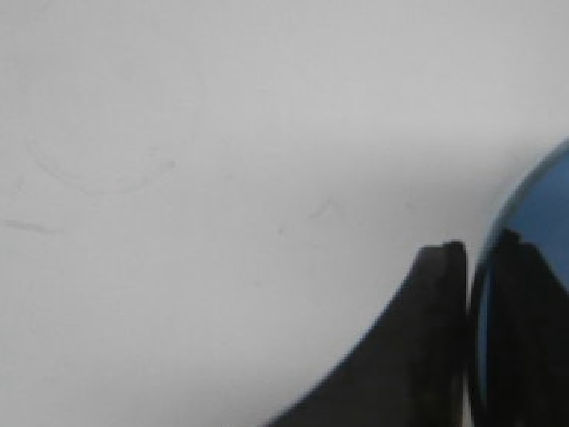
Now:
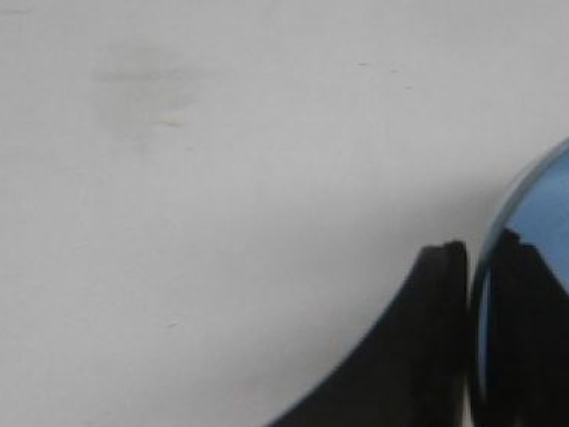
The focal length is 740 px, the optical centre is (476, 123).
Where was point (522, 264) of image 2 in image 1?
on the gripper
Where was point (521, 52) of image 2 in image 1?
out of view
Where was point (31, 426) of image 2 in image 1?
[413, 202]
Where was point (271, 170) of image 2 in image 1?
out of view
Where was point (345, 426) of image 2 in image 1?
on the gripper
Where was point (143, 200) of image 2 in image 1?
out of view
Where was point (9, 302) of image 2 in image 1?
[423, 40]
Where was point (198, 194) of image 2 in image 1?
out of view
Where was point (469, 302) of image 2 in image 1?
on the gripper
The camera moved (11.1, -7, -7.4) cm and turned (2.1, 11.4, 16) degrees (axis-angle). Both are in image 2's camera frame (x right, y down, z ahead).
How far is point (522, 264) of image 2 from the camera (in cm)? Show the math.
In image 1: it moves with the camera, so can't triangulate
Estimated depth ~ 11.5 cm
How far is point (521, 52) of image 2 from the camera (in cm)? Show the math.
In image 1: out of view, so can't triangulate
Estimated depth ~ 32.4 cm
